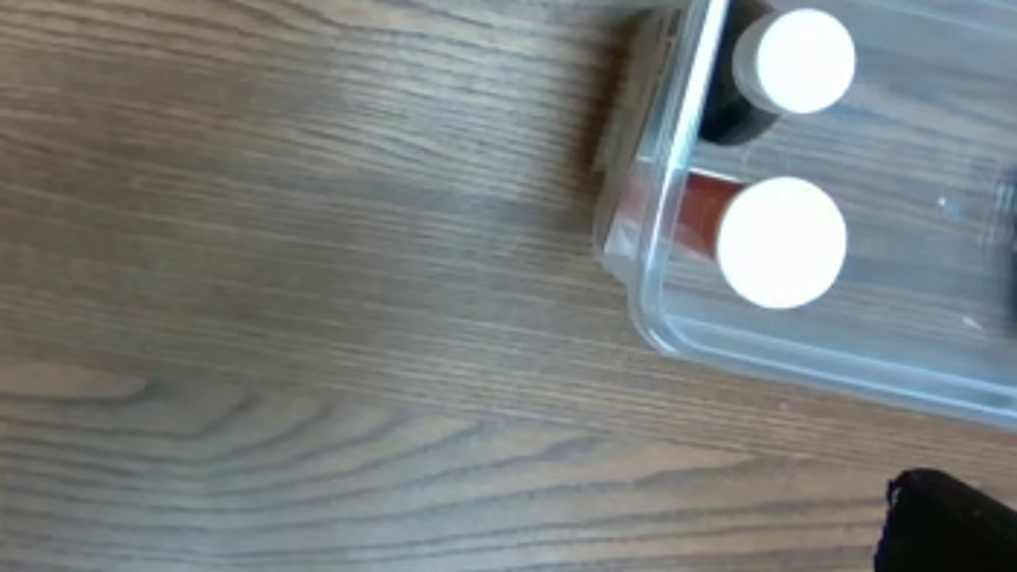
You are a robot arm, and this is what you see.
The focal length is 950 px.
The white cap at pixel 783,239 is where the container at pixel 1015,82 needs to go. Does it have to move closer to the camera or farther from the camera? Answer: Closer
With the container at pixel 1015,82 as reference, answer right or left: where is the white cap at pixel 783,239 in the image? Answer: Left
With respect to the container at pixel 1015,82, does the white cap at pixel 783,239 appear down or up in the frame? Answer: Down
Would a 5 centimetres gap between the fingers be wide enough for the white cap at pixel 783,239? Answer: Yes
